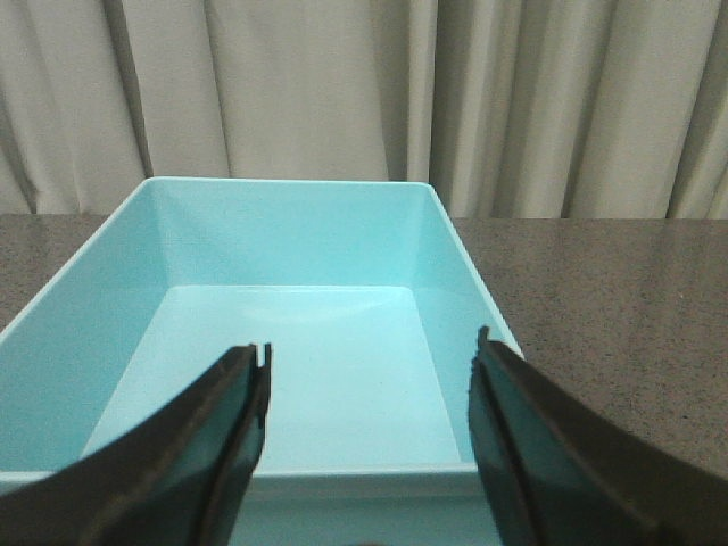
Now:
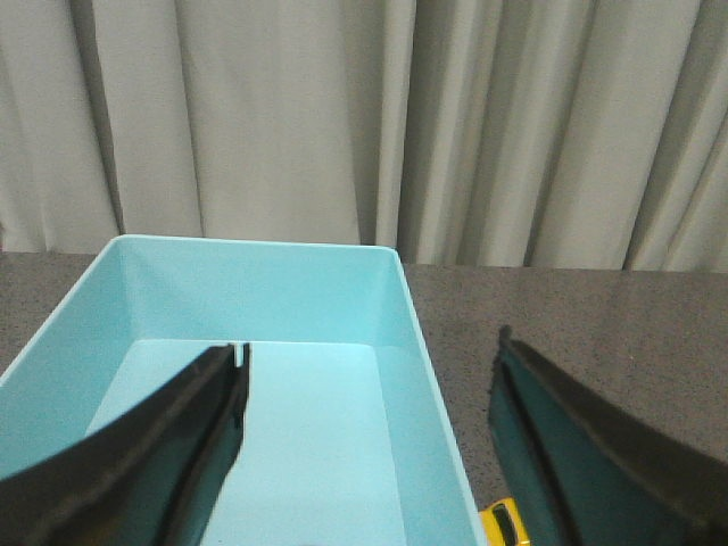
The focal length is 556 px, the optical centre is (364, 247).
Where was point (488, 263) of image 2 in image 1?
[524, 216]
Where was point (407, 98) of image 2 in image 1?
[436, 42]
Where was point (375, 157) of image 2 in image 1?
[405, 107]
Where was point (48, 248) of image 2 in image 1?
[82, 209]
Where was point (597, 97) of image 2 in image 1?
[635, 34]
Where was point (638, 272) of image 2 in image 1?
[683, 220]
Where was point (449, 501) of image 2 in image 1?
hidden
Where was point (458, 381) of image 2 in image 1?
hidden
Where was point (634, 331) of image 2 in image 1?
[682, 272]
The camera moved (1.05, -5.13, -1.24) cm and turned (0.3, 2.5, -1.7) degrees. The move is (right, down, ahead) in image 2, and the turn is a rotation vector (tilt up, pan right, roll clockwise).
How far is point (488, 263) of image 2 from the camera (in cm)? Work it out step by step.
Match in image 1: (524, 216)
Lens distortion: small
Without the rotation = (524, 216) rotated by (-0.3, -2.5, 1.7) degrees = (499, 224)
Shift in y = 224 - 263 = -39 px
Pixels from centre = 224 - 247 = -23 px
Depth = (focal length × move down - pixels from centre × move ahead) / shift = (556 × (-5.13) - (-23) × (-1.24)) / (-39) = (-2852.28 - 28.52) / (-39) = -2880.8 / (-39) = 73.9 cm
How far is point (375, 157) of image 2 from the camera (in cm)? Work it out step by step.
Match in image 1: (405, 107)
Lens distortion: small
Without the rotation = (405, 107) rotated by (-0.3, -2.5, 1.7) degrees = (385, 111)
Shift in y = 111 - 157 = -46 px
Pixels from centre = 111 - 247 = -136 px
Depth = (focal length × move down - pixels from centre × move ahead) / shift = (556 × (-5.13) - (-136) × (-1.24)) / (-46) = (-2852.28 - 168.64) / (-46) = -3020.92 / (-46) = 65.7 cm
